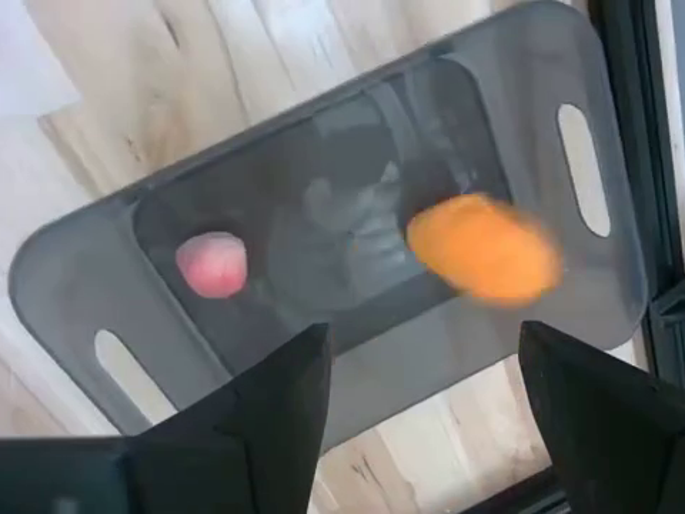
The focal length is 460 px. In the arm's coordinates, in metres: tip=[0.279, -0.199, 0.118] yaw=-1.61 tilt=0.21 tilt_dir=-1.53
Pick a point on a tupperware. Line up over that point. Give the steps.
Tupperware: pixel (354, 271)
Going straight down, the gripper lands at: (350, 210)
Gap right in the picture ≈ 0.001 m
Gap up in the picture ≈ -0.033 m
Picture right, in the arm's axes = (cos(yaw), sin(yaw)) = (cos(-1.61), sin(-1.61)) = (-0.039, -0.999)
Picture up, in the arm's axes = (-sin(yaw), cos(yaw)) = (0.999, -0.039)
Move = gap right · picture right + gap up · picture up = 0.001 · (-0.039, -0.999) + (-0.033) · (0.999, -0.039) = (-0.033, 0.000) m
Target = tip + move = (0.279, -0.199) + (-0.033, 0.000) = (0.246, -0.199) m
Length of the move = √((-0.033)² + 0.000²) = 0.033 m
Lined up to begin with (within 0.02 m)? 0.033 ≥ 0.02, so no
